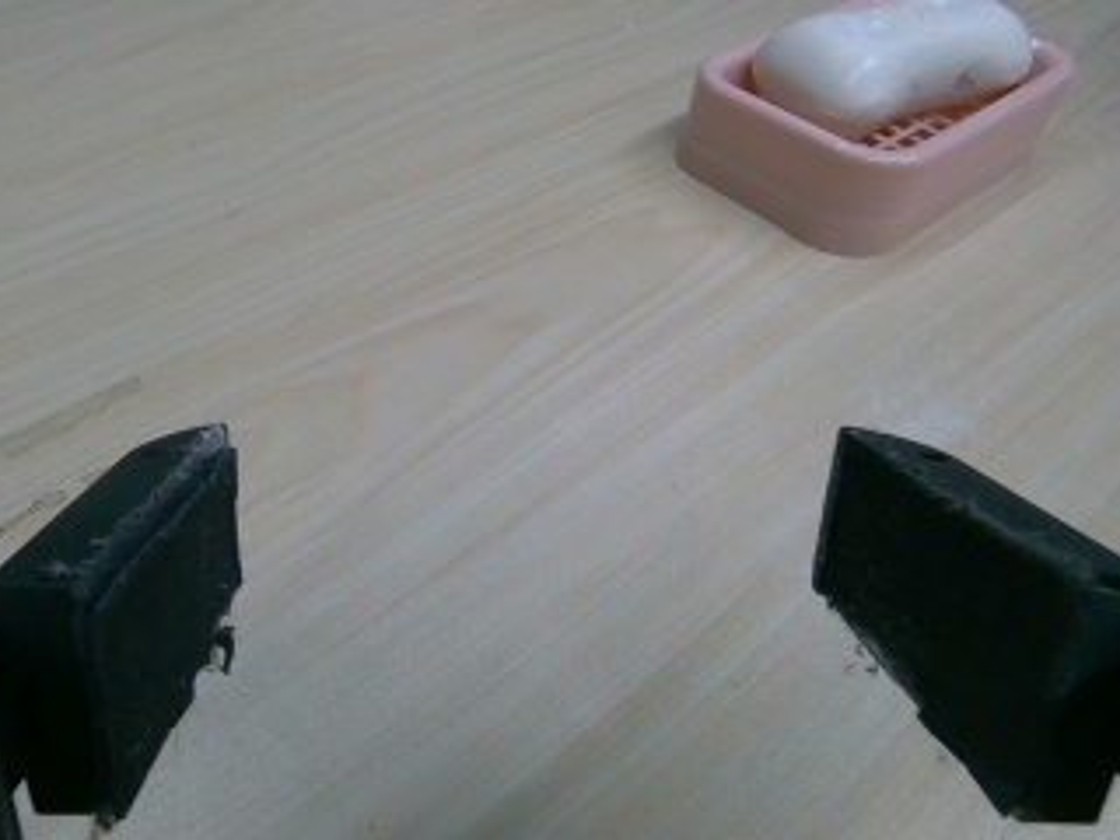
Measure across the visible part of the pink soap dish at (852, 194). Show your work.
Actual size ≈ 12.8 cm
Opposite edges: (680, 148), (1030, 148)
Size in pixels = 1030 − 680 = 350 px
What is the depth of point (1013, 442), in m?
0.203
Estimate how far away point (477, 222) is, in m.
0.263
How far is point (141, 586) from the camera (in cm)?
7.3
